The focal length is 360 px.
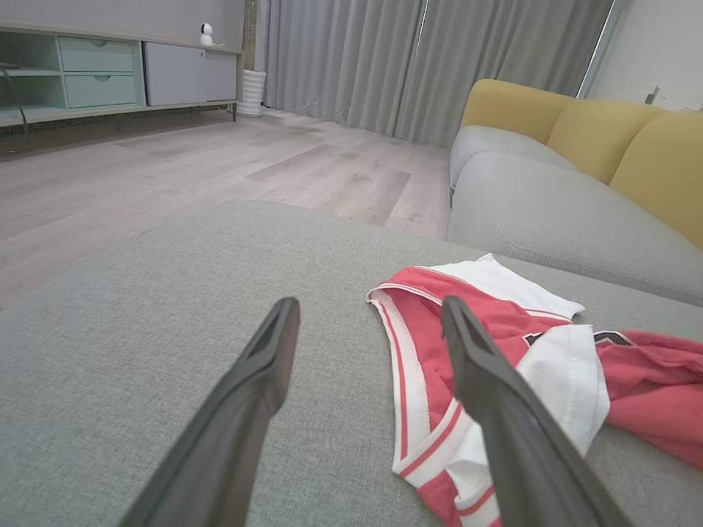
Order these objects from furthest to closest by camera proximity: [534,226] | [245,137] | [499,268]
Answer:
[245,137]
[534,226]
[499,268]

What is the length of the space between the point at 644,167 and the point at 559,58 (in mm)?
2501

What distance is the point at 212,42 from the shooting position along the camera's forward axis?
108.50 inches

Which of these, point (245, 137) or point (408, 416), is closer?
point (408, 416)

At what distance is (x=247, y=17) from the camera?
3.011m

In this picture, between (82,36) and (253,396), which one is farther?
(82,36)

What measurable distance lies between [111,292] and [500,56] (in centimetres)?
382.1

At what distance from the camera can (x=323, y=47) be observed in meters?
3.563

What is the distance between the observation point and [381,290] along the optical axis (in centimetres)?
32.6

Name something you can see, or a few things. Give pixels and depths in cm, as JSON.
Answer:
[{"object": "garment", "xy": [521, 350], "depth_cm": 25.4}, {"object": "cabinet", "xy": [46, 81], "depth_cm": 154.7}]

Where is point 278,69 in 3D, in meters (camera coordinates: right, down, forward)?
(-0.743, -1.991, 3.758)

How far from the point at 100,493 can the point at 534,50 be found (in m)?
3.996

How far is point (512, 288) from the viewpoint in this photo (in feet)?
1.225

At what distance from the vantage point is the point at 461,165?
1768mm

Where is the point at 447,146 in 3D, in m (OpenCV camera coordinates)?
(0.980, -1.185, 3.620)

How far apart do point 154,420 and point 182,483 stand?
18.1cm

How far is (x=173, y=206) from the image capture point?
135.0 centimetres

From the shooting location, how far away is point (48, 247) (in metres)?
0.994
